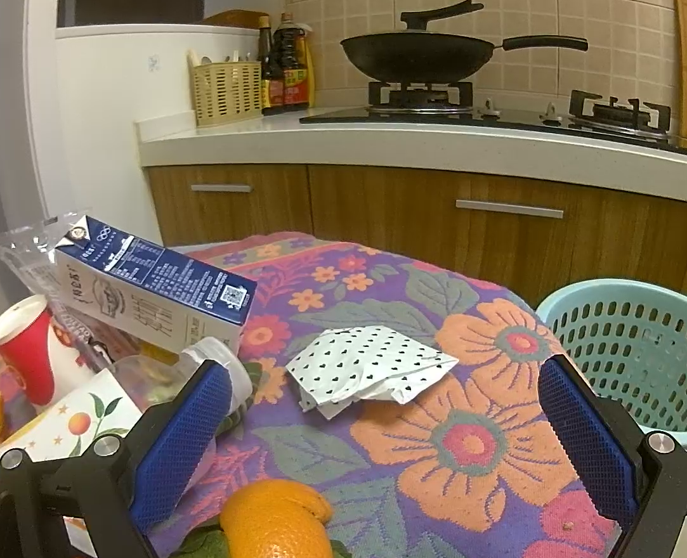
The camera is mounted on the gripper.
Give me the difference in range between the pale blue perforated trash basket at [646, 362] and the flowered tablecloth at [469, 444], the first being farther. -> Around 21.4cm
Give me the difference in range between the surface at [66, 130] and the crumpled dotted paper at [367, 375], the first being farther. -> Around 31.9cm
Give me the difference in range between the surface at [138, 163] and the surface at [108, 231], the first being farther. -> Around 47.7cm
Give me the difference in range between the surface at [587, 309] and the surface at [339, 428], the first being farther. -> Around 20.8cm
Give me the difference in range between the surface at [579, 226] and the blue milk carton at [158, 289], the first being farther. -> Around 23.5cm
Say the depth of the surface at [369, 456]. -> Around 18.7cm
